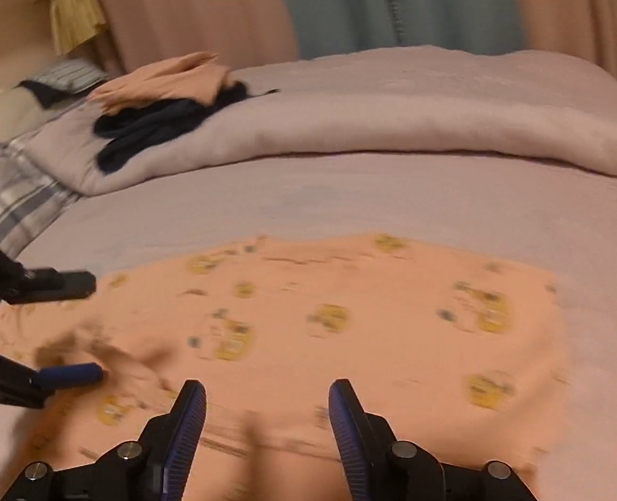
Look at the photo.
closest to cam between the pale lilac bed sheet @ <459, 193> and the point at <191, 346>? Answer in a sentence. The point at <191, 346> sits closer.
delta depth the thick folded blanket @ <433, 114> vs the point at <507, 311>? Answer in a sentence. It's 17.0 cm deeper.
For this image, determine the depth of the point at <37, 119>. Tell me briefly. 67.1 cm from the camera.
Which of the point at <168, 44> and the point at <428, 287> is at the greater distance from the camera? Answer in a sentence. The point at <168, 44> is further.
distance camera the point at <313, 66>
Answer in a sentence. I'd say 74.5 cm.
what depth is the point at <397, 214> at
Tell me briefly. Depth: 30.4 cm.
